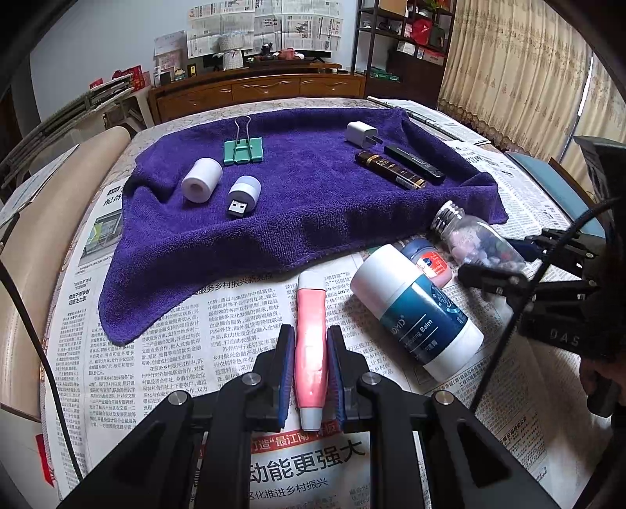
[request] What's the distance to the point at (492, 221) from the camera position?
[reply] 20.2 centimeters
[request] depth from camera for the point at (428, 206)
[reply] 15.9 centimeters
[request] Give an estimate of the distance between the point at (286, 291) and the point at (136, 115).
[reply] 208.2 centimeters
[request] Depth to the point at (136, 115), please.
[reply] 119.0 centimeters
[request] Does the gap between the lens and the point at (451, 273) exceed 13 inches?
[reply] no
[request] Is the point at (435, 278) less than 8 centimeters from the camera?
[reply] no
